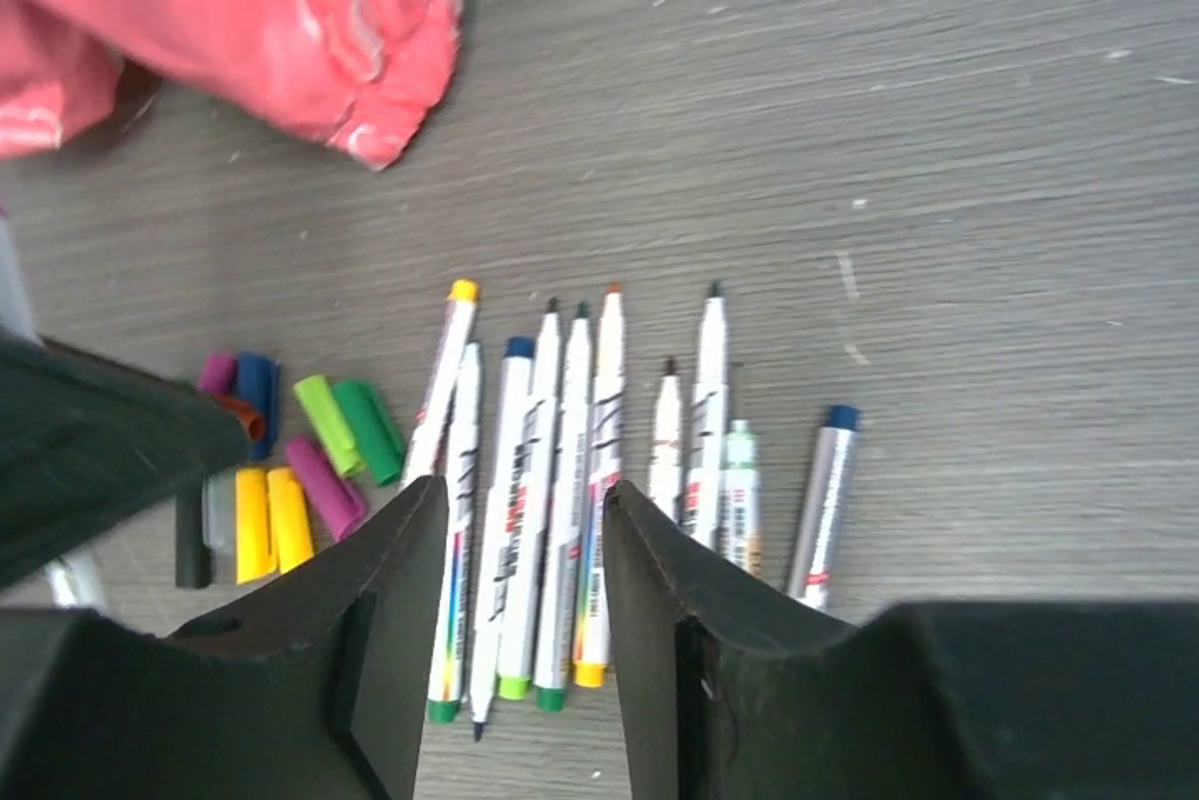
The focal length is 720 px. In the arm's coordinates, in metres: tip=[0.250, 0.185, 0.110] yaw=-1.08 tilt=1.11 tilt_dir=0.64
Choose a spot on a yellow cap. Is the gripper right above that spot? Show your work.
Yellow cap: pixel (588, 674)
Spot straight below the gripper: (609, 522)
Gap right in the picture: about -0.007 m
Gap up in the picture: about -0.047 m
Picture right, in the arm's axes = (cos(yaw), sin(yaw)) = (cos(-1.08), sin(-1.08)) = (0.471, -0.882)
Picture up, in the arm's axes = (-sin(yaw), cos(yaw)) = (0.882, 0.471)
Move = gap right * picture right + gap up * picture up = -0.007 * (0.471, -0.882) + (-0.047) * (0.882, 0.471) = (-0.045, -0.016) m
Target = tip + move = (0.250, 0.185) + (-0.045, -0.016) = (0.205, 0.169) m
Length of the move = sqrt((-0.045)^2 + (-0.016)^2) = 0.048 m
Lined up (within 0.02 m)? 0.048 >= 0.02, so no
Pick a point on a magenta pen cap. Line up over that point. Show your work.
Magenta pen cap: pixel (338, 504)
Spot straight below the gripper: (609, 522)
Gap right in the picture: about -0.097 m
Gap up in the picture: about 0.008 m
Picture right, in the arm's axes = (cos(yaw), sin(yaw)) = (cos(-1.08), sin(-1.08)) = (0.471, -0.882)
Picture up, in the arm's axes = (-sin(yaw), cos(yaw)) = (0.882, 0.471)
Move = gap right * picture right + gap up * picture up = -0.097 * (0.471, -0.882) + 0.008 * (0.882, 0.471) = (-0.039, 0.089) m
Target = tip + move = (0.250, 0.185) + (-0.039, 0.089) = (0.211, 0.274) m
Length of the move = sqrt((-0.039)^2 + 0.089^2) = 0.097 m
Already lined up (within 0.02 m)? 0.097 >= 0.02, so no
